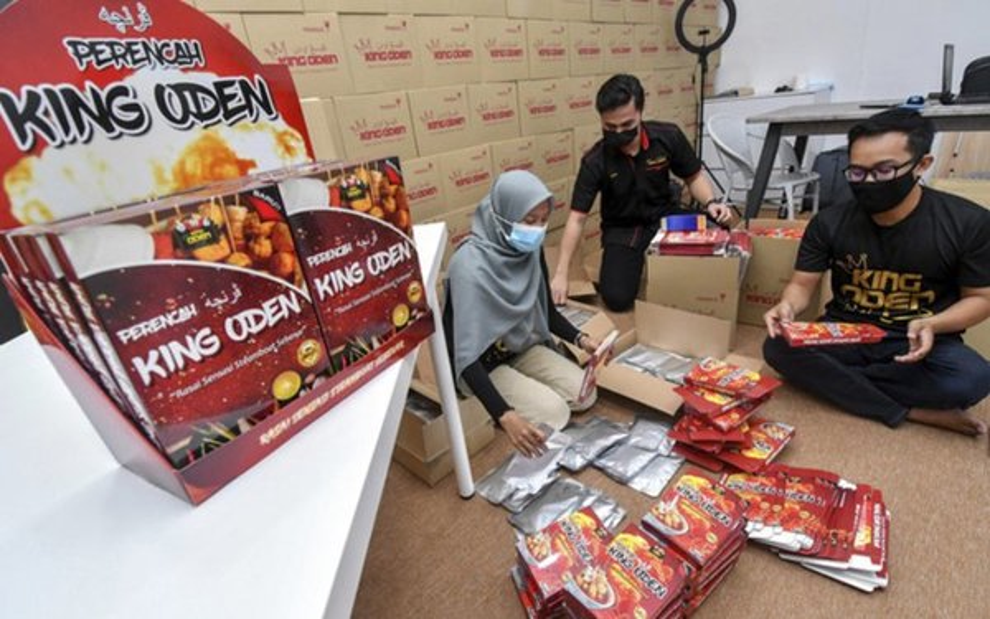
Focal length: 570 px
- What's the depth of the black trousers located at (622,264) in this frame? Give it in feet. Digits only.
= 9.0
- For this image, determine the depth of the man wearing black face mask located at (629,190). Give it in feet. Digits only.
= 8.9
